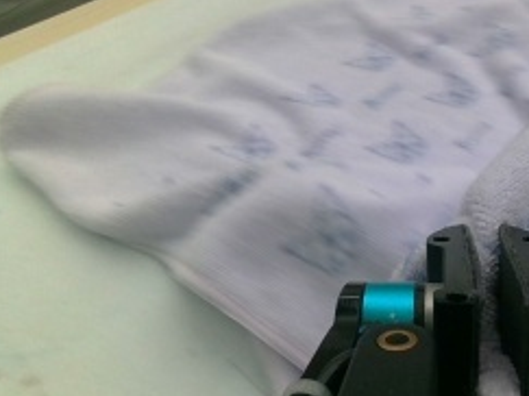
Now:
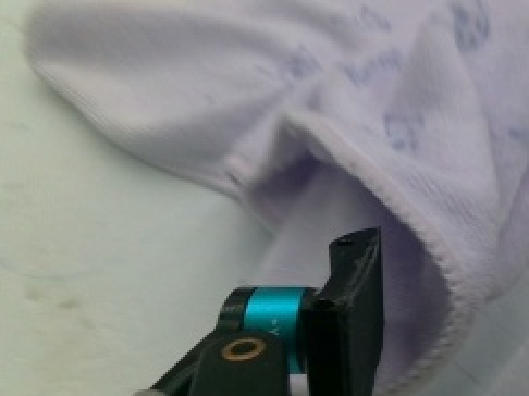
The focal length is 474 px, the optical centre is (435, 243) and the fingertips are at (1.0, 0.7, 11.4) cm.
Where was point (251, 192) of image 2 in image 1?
[198, 272]
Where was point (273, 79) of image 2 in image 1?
[229, 158]
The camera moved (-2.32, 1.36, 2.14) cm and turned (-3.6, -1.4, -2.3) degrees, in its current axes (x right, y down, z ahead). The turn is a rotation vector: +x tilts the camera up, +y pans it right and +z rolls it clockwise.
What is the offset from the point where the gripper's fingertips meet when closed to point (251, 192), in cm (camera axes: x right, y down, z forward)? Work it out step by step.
In image 1: (198, 272)
Lens distortion: small
With the camera's turn undone = (198, 272) rotated by (3.6, 1.4, 2.3) degrees = (212, 233)
Shift in y = 233 - 192 = 41 px
Pixels from centre = 233 - 243 = -10 px
Depth = (focal length * move down - pixels from centre * move ahead) / shift = (474 * 1.36 - (-10) * 2.14) / 41 = (644.64 - (-21.4)) / 41 = 666.04 / 41 = 16.2 cm
Right of the camera = (x - centre x) * depth / focal length = (251 - 435) * 16.2 / 474 = -6.3 cm
Down from the camera = (y - centre y) * depth / focal length = (192 - 243) * 16.2 / 474 = -1.7 cm
From the fingertips = (right, down, depth) - fingertips = (-6.3, -1.7, 16.2) - (1.0, 0.7, 11.4) = (-7.3, -2.4, 4.8) cm
Between the fingers? no
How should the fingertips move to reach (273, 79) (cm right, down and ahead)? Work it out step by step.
In image 1: (229, 158)
Lens distortion: small
With the camera's turn undone = (229, 158) rotated by (3.6, 1.4, 2.3) degrees = (244, 120)
Shift in y = 120 - 79 = 41 px
Pixels from centre = 120 - 243 = -123 px
Depth = (focal length * move down - pixels from centre * move ahead) / shift = (474 * 1.36 - (-123) * 2.14) / 41 = (644.64 - (-263.22)) / 41 = 907.86 / 41 = 22.1 cm
Right of the camera = (x - centre x) * depth / focal length = (273 - 435) * 22.1 / 474 = -7.6 cm
Down from the camera = (y - centre y) * depth / focal length = (79 - 243) * 22.1 / 474 = -7.6 cm
From the fingertips = (right, down, depth) - fingertips = (-7.6, -7.6, 22.1) - (1.0, 0.7, 11.4) = (-8.6, -8.3, 10.7) cm
Between the fingers? no
